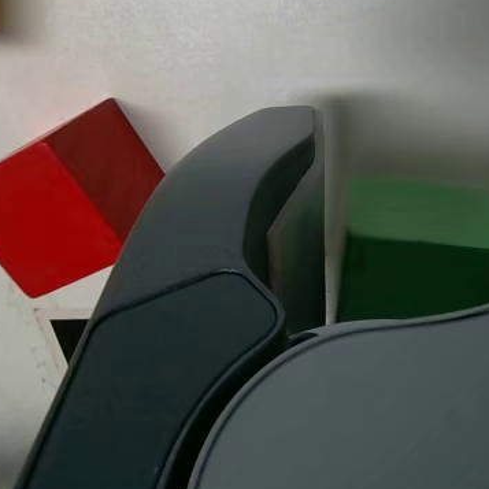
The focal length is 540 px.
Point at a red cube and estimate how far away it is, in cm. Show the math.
Location: (54, 210)
Edge pixels: (30, 144), (103, 268)
Span in pixels = sqrt((103 - 30)^2 + (268 - 144)^2) = 144 px
Physical span: about 4.2 cm
Depth = focal length * physical span / span in pixels = 540 * 4.2 / 144 = 15.8 cm
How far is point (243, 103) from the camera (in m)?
0.172
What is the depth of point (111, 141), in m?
0.169
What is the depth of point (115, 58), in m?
0.171
